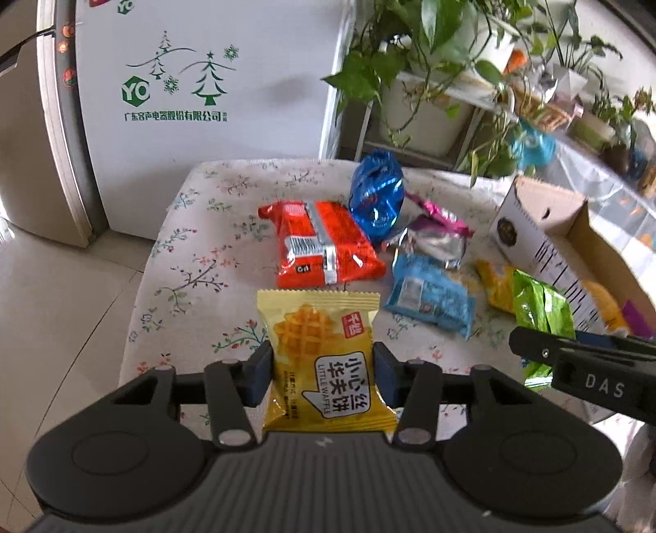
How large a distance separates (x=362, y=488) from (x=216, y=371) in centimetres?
6.2

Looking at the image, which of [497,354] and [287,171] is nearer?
[497,354]

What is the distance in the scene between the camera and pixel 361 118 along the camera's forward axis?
62.5 cm

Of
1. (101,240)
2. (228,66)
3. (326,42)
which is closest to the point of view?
(326,42)

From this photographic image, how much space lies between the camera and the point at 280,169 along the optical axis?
0.410 meters

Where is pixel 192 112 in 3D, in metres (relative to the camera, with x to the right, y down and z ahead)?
(-0.211, -0.260, 0.407)

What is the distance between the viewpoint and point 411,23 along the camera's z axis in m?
0.268

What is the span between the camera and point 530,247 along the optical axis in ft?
0.932

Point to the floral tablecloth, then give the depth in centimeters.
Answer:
(197,263), 25.4 centimeters

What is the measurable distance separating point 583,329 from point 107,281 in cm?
81.6

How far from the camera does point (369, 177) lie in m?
0.282

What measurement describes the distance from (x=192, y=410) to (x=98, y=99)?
59.0 centimetres

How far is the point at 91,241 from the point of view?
62.1cm

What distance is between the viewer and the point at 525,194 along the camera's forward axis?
1.040ft

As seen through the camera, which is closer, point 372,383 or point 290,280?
point 372,383

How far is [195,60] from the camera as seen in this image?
13.48 inches

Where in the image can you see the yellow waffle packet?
[324, 357]

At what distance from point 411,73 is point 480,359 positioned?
39.9 cm

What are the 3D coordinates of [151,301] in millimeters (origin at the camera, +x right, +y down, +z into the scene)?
(-139, 22, 217)
